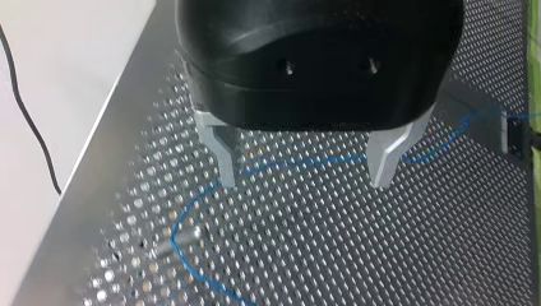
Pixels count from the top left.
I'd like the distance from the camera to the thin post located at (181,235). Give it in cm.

Measured from the camera, the thin post located at (181,235) is 44.7 cm away.

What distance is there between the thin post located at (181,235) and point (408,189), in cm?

Measured in 3D, the distance from the thin post located at (181,235) to point (408,189) is 38.0 cm.

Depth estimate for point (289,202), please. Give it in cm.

Point (289,202) sits 52.5 cm from the camera.

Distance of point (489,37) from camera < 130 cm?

yes

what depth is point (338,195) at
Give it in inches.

The estimated depth of point (338,195) from the camera is 22.3 in.

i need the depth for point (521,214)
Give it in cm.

The depth of point (521,214) is 75.8 cm.

